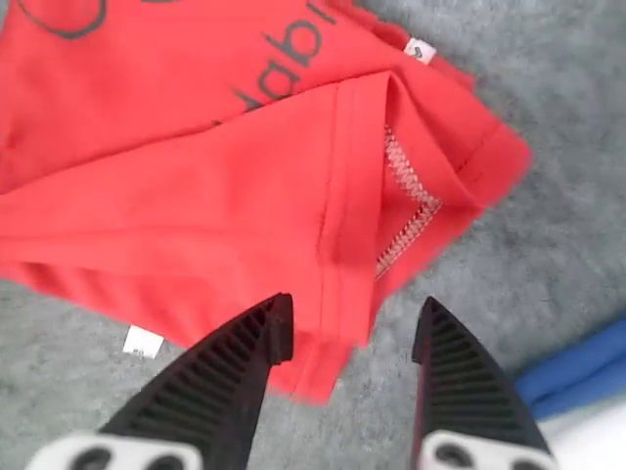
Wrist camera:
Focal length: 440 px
**Question:** How wide is the white label at x=142, y=343 where the fingers would close on it (mm)?
**Answer:** About 16 mm, judging by the image.

